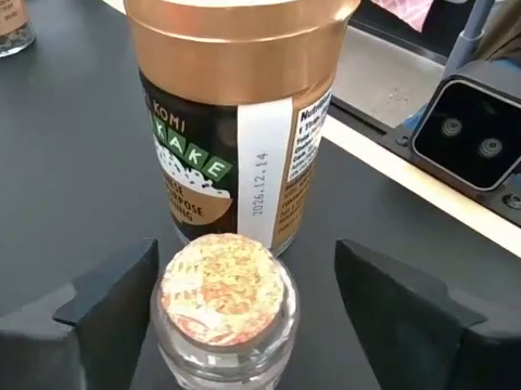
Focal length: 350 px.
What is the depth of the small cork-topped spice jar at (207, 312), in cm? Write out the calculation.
Physical size ≈ 3.6 cm
Edges: (152, 312), (299, 312)
Size in the image = 299 - 152 = 147 px
Depth = focal length * physical size / size in the image = 350 * 3.6 / 147 = 8.6 cm
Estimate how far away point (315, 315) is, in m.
0.140
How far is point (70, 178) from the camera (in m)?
0.194
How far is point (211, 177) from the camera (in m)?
0.105
